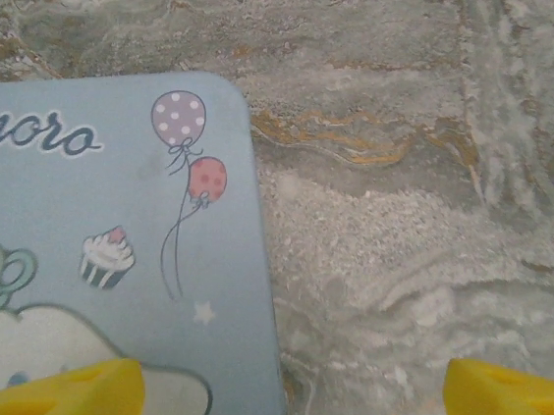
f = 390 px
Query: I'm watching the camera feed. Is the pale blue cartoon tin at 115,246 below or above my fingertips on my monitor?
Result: above
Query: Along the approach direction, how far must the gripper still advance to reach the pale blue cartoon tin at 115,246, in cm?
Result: 2.3 cm
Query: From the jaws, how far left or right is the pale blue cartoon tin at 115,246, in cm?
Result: left 4.8 cm
